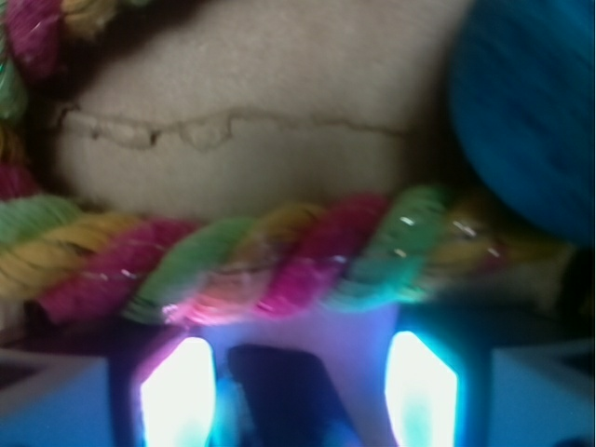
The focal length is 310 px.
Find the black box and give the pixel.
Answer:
(280, 401)

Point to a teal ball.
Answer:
(531, 112)

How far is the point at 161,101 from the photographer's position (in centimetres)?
7.8

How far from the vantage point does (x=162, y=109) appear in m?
0.078

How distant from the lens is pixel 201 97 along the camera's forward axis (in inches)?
3.08
